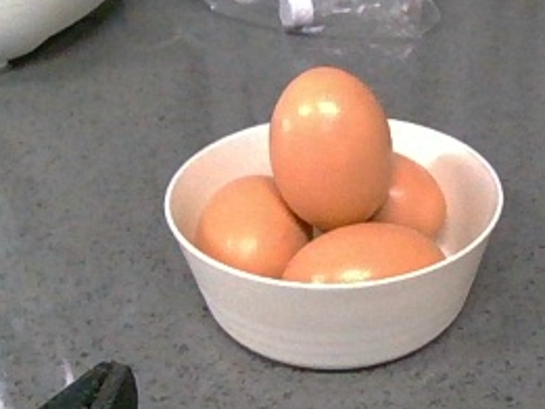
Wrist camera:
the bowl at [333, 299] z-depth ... 25.0 centimeters.
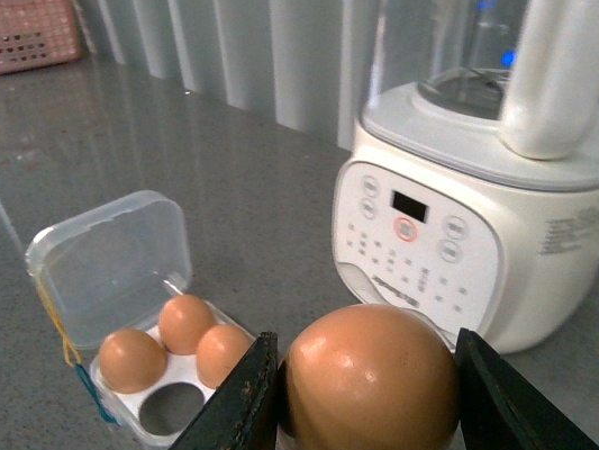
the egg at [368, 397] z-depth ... 8.2 centimeters.
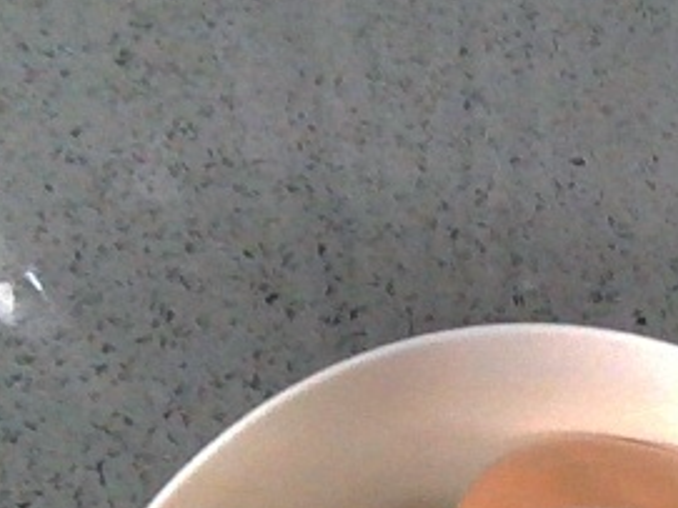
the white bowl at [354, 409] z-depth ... 13.6 centimeters.
